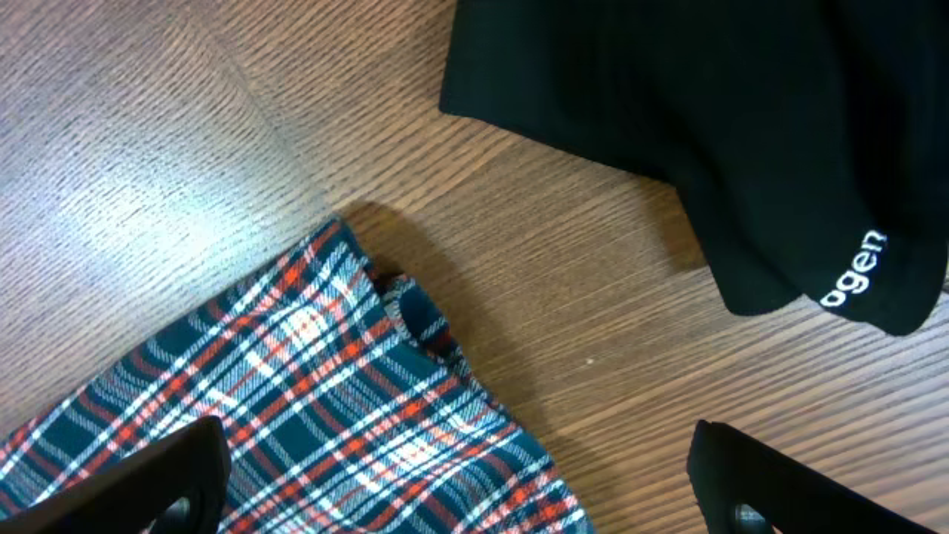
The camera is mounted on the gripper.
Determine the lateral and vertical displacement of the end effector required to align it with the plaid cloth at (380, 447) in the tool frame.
left by 0.039 m, down by 0.087 m
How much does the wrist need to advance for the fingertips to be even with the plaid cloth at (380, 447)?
0.084 m
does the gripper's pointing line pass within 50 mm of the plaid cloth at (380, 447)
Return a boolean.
false
